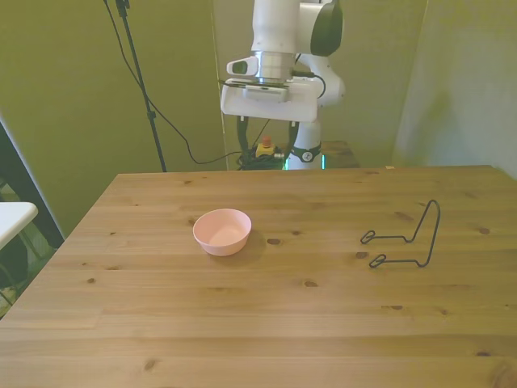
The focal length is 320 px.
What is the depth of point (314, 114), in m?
0.64
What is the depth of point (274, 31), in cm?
57.3
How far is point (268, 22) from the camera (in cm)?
56.8
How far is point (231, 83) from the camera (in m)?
0.64
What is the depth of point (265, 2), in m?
0.56
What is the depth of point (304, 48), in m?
0.66
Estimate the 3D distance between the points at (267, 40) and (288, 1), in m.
0.07
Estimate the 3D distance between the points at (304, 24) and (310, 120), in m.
0.19
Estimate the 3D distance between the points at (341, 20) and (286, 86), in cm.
17.3
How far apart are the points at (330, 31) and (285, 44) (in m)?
0.11
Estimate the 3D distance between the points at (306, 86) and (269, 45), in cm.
10.3
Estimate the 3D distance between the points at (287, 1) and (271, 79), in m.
0.13
